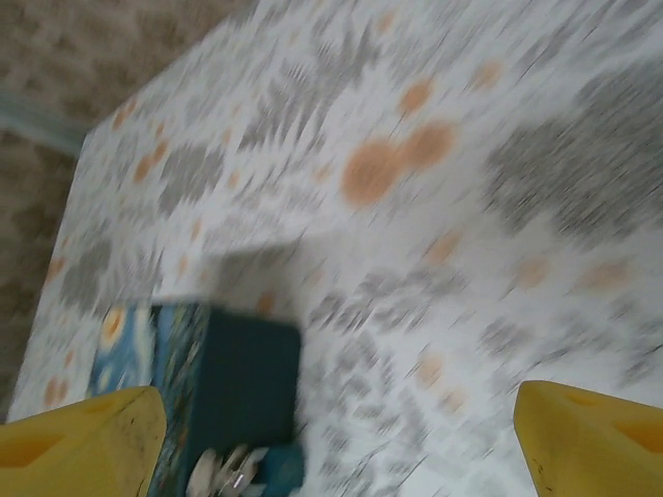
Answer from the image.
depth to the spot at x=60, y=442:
2.7 inches
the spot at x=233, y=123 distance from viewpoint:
15.6 inches
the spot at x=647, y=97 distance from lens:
6.9 inches
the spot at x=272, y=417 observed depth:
9.2 inches
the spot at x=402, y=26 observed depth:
11.2 inches
